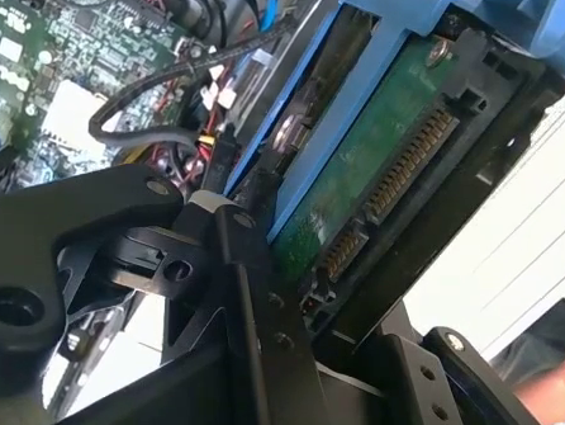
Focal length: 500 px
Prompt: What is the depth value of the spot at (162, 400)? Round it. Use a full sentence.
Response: The z-distance from the camera to the spot at (162, 400) is 3 in.

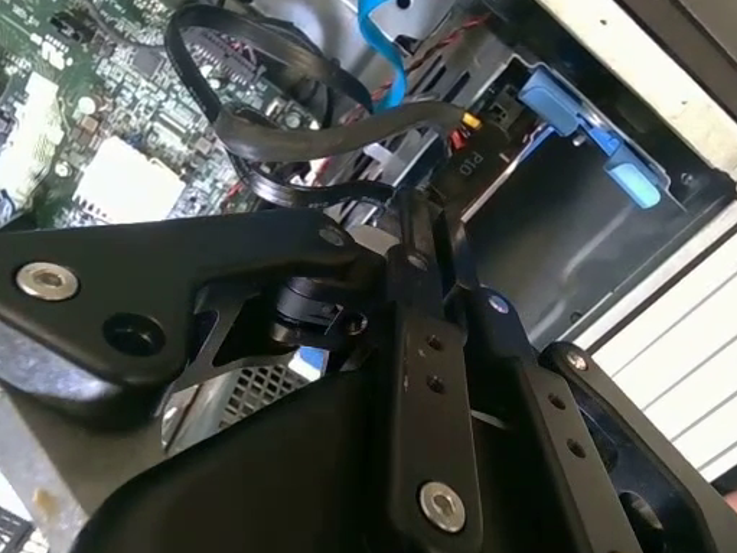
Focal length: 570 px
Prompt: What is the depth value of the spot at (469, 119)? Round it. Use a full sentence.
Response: The z-distance from the camera to the spot at (469, 119) is 6 in.

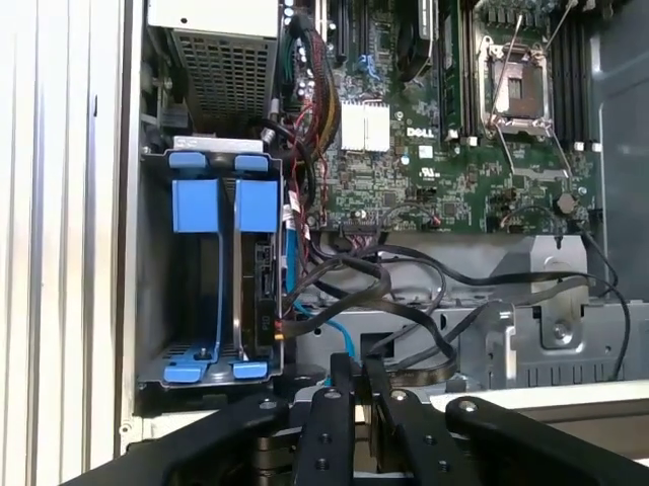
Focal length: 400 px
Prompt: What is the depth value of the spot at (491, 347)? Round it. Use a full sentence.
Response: The z-distance from the camera to the spot at (491, 347) is 10 in.

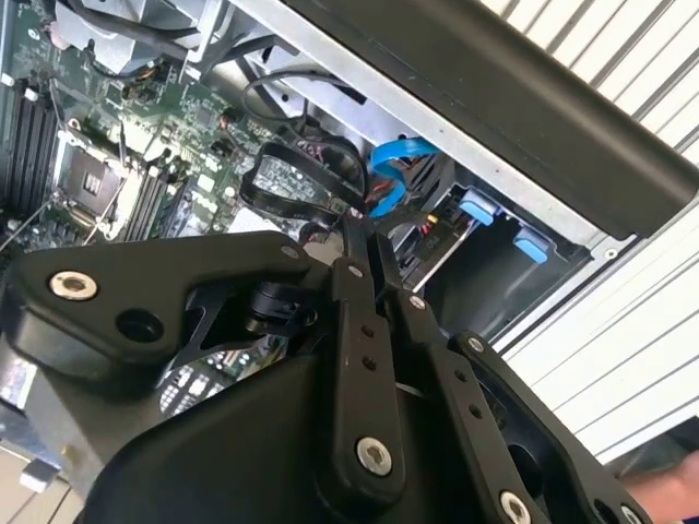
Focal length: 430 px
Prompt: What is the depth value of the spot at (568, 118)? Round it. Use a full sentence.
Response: The z-distance from the camera to the spot at (568, 118) is 6 in.

